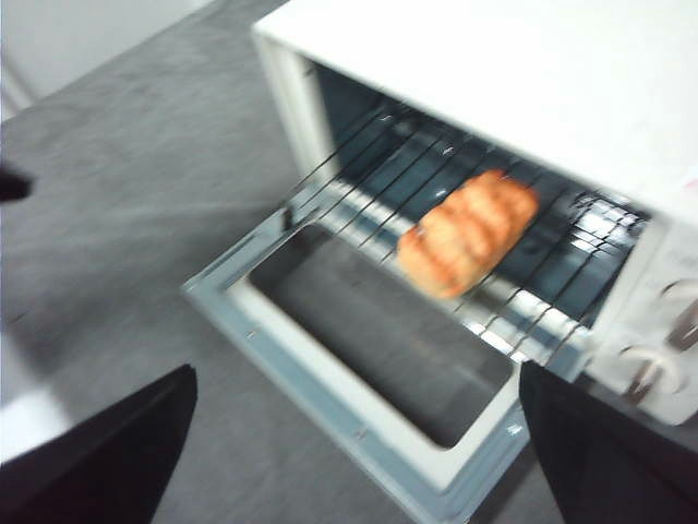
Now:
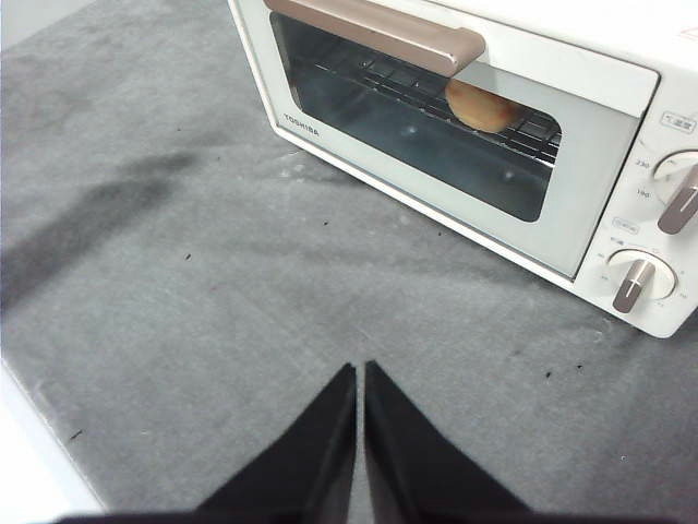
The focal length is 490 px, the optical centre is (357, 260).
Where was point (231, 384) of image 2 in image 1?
[264, 445]
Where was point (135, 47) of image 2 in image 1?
[173, 97]
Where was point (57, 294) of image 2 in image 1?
[102, 347]
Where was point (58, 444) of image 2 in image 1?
hidden
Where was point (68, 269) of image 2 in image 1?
[112, 322]
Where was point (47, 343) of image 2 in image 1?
[94, 396]
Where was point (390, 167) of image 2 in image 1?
hidden
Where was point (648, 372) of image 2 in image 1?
hidden
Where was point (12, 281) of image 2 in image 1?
[61, 332]
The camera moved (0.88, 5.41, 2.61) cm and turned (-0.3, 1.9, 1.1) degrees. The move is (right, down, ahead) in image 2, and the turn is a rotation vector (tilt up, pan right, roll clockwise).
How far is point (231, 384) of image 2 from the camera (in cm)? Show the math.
Match in image 1: (264, 445)
Lens distortion: small
Without the rotation = (264, 445) rotated by (0.3, -1.9, -1.1) degrees = (251, 445)
Parallax in y = 445 - 384 = 61 px
Pixels from centre = 445 - 260 = 185 px
Depth = (focal length * move down - pixels from centre * move ahead) / parallax = (490 * 5.41 - 185 * 2.61) / 61 = (2650.9 - 482.85) / 61 = 2168.05 / 61 = 35.5 cm
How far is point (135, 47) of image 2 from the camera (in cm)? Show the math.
Match in image 1: (173, 97)
Lens distortion: small
Without the rotation = (173, 97) rotated by (0.3, -1.9, -1.1) degrees = (151, 96)
Parallax in y = 96 - 47 = 49 px
Pixels from centre = 96 - 260 = -164 px
Depth = (focal length * move down - pixels from centre * move ahead) / parallax = (490 * 5.41 - (-164) * 2.61) / 49 = (2650.9 - (-428.04)) / 49 = 3078.94 / 49 = 62.8 cm
